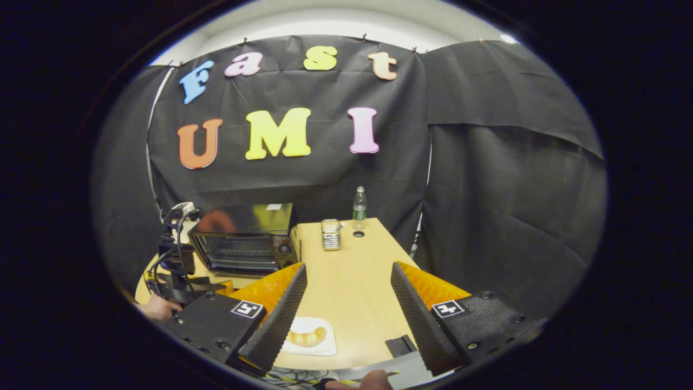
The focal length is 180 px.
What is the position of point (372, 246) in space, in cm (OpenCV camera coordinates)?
(9.8, 21.4, 65.9)

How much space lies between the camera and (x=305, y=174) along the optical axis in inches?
35.47

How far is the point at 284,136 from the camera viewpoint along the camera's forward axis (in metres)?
0.820

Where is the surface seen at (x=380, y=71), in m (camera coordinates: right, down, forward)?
(0.212, -0.928, 0.806)

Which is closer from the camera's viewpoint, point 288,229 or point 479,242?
point 288,229

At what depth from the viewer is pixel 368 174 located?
99.2 cm

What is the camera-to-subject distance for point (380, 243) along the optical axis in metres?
0.680

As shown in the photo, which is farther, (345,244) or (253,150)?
(253,150)

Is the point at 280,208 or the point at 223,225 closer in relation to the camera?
the point at 223,225

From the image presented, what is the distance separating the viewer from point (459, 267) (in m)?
0.797

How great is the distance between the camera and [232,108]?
2.157ft

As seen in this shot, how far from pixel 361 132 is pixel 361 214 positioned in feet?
1.668

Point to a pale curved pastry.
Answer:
[306, 338]

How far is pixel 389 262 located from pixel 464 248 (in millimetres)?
562

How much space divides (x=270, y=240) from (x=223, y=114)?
0.840m

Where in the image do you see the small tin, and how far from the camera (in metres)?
(331, 234), 0.666 metres

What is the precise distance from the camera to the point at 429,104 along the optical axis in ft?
2.985

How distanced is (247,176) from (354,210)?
1.981 feet

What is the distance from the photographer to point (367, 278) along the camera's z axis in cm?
48.2
